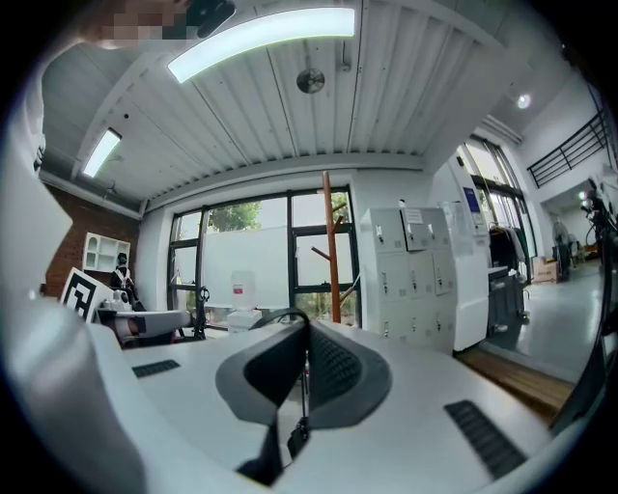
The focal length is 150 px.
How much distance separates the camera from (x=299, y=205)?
2.26 m

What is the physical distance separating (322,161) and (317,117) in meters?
0.62

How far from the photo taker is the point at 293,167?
1908 millimetres

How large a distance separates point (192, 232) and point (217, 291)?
134.9 centimetres

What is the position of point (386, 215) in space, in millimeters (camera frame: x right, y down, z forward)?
(743, -316, 1320)

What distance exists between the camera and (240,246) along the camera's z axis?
2.20 metres

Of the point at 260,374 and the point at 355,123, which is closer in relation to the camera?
the point at 260,374

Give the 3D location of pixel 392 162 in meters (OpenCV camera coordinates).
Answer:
(1.220, -1.280, 1.836)

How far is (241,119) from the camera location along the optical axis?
1.23 meters

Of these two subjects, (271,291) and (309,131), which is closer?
(309,131)

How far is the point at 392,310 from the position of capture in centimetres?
116.9

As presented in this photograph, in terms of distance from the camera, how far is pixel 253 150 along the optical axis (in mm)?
1717

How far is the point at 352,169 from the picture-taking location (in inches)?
76.81

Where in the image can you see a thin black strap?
(303, 381)

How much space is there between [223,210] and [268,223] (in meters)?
0.98

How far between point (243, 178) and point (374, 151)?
6.672ft

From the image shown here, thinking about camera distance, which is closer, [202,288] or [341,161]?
[202,288]

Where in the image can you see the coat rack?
(330, 247)

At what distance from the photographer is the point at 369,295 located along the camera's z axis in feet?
4.91
